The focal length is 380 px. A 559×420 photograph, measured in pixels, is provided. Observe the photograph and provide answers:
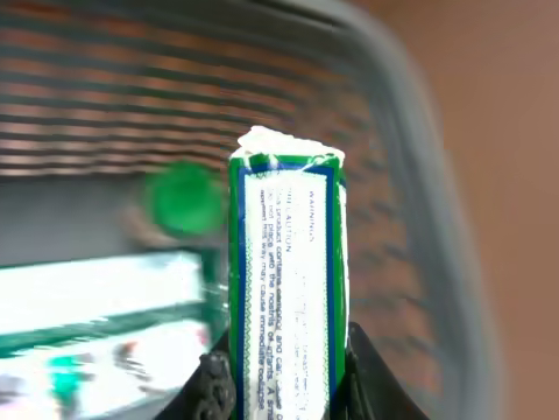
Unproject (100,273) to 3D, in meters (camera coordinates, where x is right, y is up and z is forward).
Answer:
(-0.155, -0.055, 0.334)

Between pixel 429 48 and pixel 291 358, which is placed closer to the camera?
pixel 291 358

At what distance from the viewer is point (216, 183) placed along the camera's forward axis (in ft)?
1.090

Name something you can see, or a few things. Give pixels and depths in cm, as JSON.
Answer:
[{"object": "green-edged white pack", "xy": [284, 257], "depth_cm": 8.0}]

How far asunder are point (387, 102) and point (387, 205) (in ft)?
0.252

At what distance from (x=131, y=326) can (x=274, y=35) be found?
26.5cm

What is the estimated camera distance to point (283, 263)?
0.262 ft

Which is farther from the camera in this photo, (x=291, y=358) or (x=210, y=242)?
(x=210, y=242)

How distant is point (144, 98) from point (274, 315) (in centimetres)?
21.8

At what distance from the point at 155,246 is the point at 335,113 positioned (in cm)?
21.0

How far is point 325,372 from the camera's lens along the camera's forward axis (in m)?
0.077

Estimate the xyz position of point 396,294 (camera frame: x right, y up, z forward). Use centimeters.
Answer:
(9.0, -6.5, 28.6)

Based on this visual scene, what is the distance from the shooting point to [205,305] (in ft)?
1.234

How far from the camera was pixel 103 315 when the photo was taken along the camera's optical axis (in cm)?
32.5

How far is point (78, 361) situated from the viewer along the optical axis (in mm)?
308

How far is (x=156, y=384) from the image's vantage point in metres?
0.334

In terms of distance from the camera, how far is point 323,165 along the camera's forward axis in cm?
8.3

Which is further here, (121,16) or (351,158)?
(351,158)
